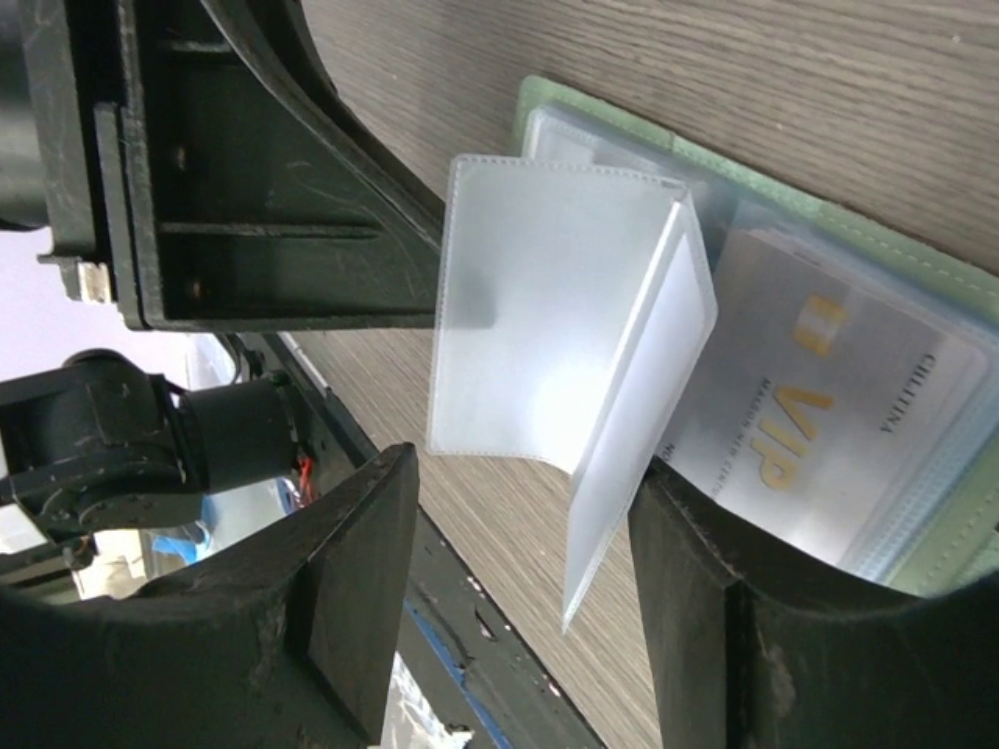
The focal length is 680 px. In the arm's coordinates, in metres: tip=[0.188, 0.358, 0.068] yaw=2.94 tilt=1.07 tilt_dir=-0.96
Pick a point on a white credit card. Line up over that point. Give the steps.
White credit card: pixel (837, 375)
Spot straight below the gripper: (674, 424)
Offset right in the picture ≈ 0.043 m
Offset up in the picture ≈ 0.020 m
Picture right, in the arm's axes = (cos(yaw), sin(yaw)) = (cos(2.94), sin(2.94)) = (-0.980, 0.200)
Picture up, in the arm's axes = (-sin(yaw), cos(yaw)) = (-0.200, -0.980)
Move = offset right * picture right + offset up * picture up = 0.043 * (-0.980, 0.200) + 0.020 * (-0.200, -0.980) = (-0.046, -0.011) m
New position = tip + move = (0.188, 0.358) + (-0.046, -0.011) = (0.142, 0.347) m
Length of the move = sqrt((-0.046)^2 + (-0.011)^2) = 0.047 m
Already lined up (within 0.02 m)? 0.047 >= 0.02, so no
